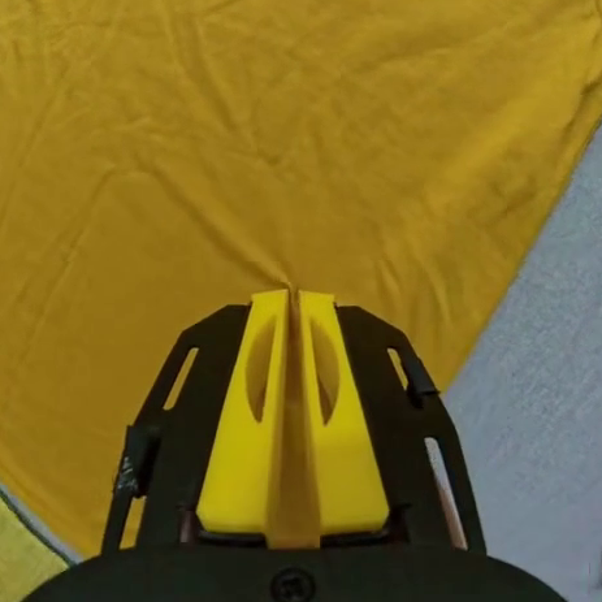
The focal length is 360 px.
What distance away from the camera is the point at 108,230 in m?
0.19

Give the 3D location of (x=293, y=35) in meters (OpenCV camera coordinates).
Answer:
(-0.004, -0.134, 0.156)

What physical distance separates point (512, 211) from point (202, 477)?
17.8cm

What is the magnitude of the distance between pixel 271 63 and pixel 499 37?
0.389ft

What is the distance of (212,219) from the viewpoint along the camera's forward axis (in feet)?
0.59

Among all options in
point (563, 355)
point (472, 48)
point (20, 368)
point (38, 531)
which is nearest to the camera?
point (472, 48)

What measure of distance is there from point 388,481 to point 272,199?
14.3 centimetres

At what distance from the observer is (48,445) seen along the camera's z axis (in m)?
0.24

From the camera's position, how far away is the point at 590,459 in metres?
0.18

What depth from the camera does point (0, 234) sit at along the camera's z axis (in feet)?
0.66

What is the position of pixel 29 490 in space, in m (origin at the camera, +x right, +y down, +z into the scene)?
(-0.258, 0.177, 0.256)

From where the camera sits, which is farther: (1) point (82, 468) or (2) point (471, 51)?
(1) point (82, 468)

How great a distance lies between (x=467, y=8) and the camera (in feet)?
0.45

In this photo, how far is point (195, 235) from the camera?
184mm

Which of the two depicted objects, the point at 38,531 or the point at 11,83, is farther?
the point at 38,531

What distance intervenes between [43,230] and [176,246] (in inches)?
3.95

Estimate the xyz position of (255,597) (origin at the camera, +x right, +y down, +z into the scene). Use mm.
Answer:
(-7, 43, 42)

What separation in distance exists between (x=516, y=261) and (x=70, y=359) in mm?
276

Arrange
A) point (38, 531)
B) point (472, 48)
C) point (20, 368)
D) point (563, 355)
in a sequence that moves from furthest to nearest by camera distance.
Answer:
point (38, 531) > point (20, 368) > point (563, 355) > point (472, 48)

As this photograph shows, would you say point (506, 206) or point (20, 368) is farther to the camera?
point (20, 368)

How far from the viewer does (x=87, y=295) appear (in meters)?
0.20

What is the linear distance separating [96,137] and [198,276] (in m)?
0.10

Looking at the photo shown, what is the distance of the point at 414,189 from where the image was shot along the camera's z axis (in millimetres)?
164
